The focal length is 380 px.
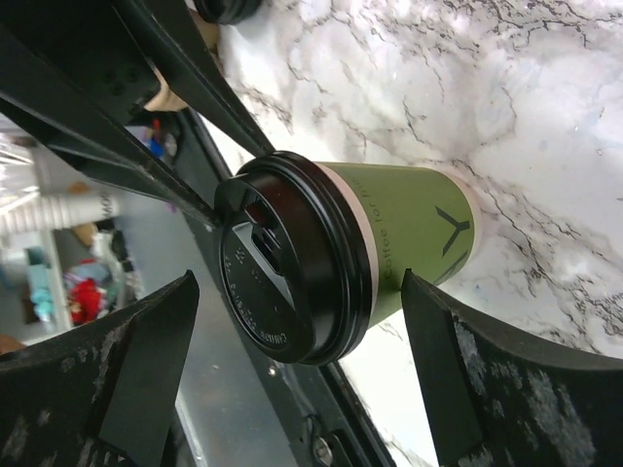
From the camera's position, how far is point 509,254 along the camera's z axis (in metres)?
0.195

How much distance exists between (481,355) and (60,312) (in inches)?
92.49

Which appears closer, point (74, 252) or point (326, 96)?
point (326, 96)

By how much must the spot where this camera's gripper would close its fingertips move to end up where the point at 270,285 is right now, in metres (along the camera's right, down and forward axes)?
(-0.011, 0.000, 0.000)

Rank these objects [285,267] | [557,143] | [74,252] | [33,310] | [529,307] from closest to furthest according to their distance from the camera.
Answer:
1. [285,267]
2. [557,143]
3. [529,307]
4. [33,310]
5. [74,252]

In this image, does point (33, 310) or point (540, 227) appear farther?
point (33, 310)

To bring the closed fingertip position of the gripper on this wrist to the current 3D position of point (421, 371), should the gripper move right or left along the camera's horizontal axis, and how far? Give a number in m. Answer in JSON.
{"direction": "right", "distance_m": 0.042}

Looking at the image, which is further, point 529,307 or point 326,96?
point 326,96

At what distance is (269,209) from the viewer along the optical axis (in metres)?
0.132

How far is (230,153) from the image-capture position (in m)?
0.422

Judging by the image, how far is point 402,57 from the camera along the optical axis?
0.738 feet

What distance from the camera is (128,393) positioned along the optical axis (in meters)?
0.095

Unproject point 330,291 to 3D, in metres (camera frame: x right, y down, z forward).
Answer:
(0.006, 0.019, 0.130)

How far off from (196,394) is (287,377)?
1.190ft

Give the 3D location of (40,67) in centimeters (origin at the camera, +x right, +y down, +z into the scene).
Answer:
(-9.1, -5.6, 12.5)

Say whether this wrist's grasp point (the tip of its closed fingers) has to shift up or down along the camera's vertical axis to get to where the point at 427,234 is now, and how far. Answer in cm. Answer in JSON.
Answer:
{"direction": "up", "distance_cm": 2.0}

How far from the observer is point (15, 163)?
740mm

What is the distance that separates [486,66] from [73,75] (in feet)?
0.622

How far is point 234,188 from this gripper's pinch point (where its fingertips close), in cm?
4.6

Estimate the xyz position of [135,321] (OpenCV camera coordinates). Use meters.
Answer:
(-0.047, 0.023, 0.100)

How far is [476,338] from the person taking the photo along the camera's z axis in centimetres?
8.6

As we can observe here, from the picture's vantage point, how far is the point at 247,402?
0.500m

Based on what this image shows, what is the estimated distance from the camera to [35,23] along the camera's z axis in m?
0.138

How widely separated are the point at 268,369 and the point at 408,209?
0.330 m

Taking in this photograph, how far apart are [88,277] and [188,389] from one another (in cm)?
169.8

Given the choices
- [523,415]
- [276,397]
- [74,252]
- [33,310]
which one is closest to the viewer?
[523,415]

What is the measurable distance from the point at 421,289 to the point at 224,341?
451 millimetres
